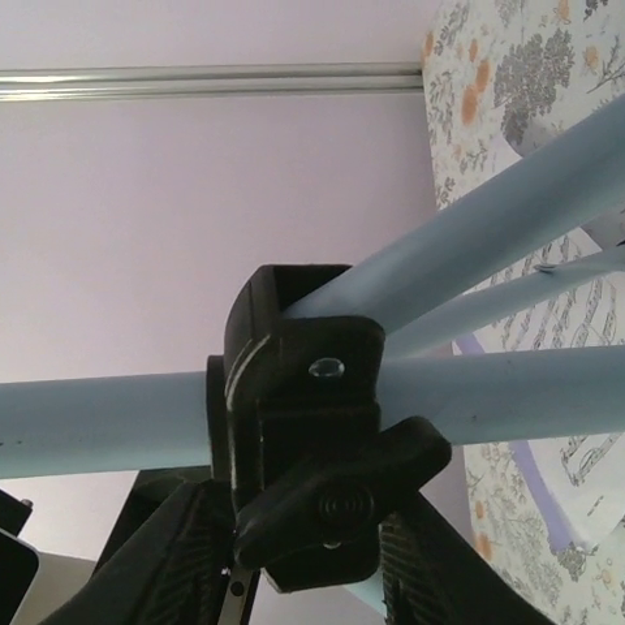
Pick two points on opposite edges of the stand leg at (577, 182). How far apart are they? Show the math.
Actual span ≈ 1.3 cm
Edges: (554, 141), (596, 215)
Apparent span = √((596 - 554)² + (215 - 141)²) = 85 px
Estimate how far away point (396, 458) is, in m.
0.08
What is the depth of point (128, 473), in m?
0.68
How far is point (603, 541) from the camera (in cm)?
41.0
